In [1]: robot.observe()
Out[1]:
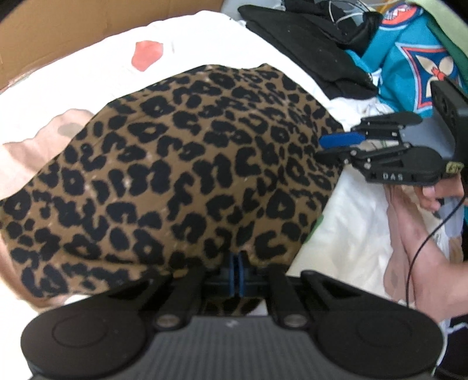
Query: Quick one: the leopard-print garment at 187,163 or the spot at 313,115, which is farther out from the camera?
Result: The spot at 313,115.
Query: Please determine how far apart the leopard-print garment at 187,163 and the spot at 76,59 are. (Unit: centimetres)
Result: ~27.6 centimeters.
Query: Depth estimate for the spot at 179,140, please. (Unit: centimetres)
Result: ~15.1 centimeters.
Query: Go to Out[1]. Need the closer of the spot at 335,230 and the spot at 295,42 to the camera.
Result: The spot at 335,230.
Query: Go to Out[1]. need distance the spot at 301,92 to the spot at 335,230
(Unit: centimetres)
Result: ~18.2 centimeters.
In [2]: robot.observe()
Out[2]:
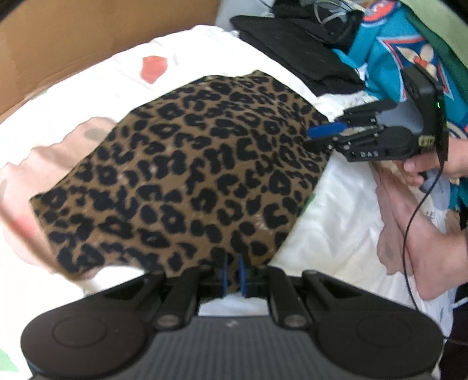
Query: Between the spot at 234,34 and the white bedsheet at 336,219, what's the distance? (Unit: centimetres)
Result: ~46.2 centimeters.
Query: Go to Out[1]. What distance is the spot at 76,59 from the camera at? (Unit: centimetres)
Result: ~20.0 centimeters.
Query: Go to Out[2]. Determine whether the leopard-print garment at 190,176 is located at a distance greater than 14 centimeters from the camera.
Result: Yes.
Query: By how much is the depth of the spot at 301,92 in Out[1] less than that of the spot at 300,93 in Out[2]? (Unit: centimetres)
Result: 8.1 centimeters.
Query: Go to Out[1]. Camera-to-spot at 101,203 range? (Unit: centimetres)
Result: ~13.0 centimeters.
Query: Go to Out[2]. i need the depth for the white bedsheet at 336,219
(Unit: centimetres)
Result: ~23.0 centimeters.
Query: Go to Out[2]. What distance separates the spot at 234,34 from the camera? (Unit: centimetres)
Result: ~39.5 centimeters.
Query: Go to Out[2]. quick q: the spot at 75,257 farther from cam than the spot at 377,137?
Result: No.
